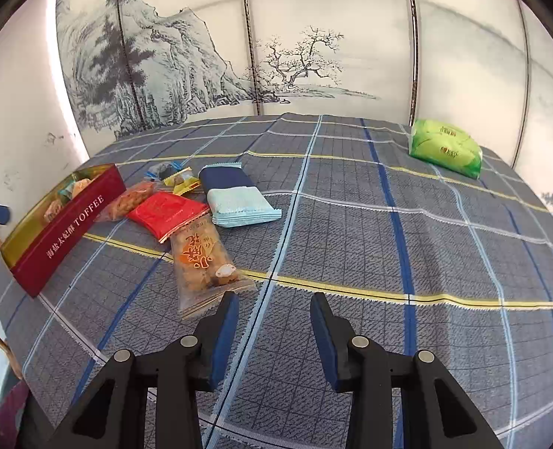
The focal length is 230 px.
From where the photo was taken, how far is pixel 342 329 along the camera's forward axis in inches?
3.20

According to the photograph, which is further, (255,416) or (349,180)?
(349,180)

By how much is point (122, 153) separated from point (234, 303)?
61.7 cm

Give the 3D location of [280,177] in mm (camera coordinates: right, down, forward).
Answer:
(5, -59, 282)

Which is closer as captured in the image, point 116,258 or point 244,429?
point 244,429

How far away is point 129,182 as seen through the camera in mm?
336

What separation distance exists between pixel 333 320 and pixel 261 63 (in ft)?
2.46

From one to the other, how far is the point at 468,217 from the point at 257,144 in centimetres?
34.4

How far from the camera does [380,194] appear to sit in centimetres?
24.3

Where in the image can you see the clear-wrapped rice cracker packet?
(205, 272)

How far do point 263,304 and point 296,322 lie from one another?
2.7cm

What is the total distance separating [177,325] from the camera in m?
0.14

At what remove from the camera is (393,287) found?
14.9cm

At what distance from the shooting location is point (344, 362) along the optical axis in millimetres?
65

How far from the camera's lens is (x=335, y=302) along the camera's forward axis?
0.480 feet

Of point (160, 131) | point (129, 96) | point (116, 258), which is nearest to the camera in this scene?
point (116, 258)

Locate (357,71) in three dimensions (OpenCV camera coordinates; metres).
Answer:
(0.238, -0.451, 0.533)

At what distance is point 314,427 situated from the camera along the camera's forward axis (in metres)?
0.08
